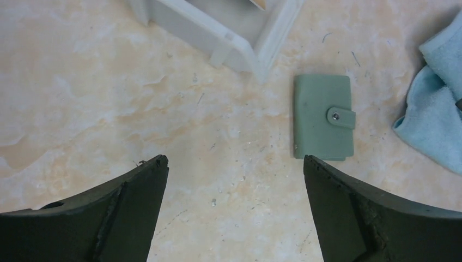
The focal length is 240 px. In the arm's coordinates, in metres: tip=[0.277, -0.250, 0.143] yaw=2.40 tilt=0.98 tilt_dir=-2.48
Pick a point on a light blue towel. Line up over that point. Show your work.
Light blue towel: pixel (429, 126)
Going straight down, the gripper lands at: (208, 157)
Offset right in the picture: about 0.313 m
Offset up in the picture: about 0.043 m
Picture right, in the arm's axes = (cos(yaw), sin(yaw)) = (cos(2.40), sin(2.40)) = (-0.737, 0.675)
Picture up, in the arm's axes = (-sin(yaw), cos(yaw)) = (-0.675, -0.737)
Move = offset right * picture right + offset up * picture up = 0.313 * (-0.737, 0.675) + 0.043 * (-0.675, -0.737) = (-0.260, 0.180) m
New position = tip + move = (0.277, -0.250) + (-0.260, 0.180) = (0.017, -0.070) m
Distance to move = sqrt((-0.260)^2 + 0.180^2) = 0.316 m
Lined up already (within 0.02 m)? 0.316 >= 0.02, so no
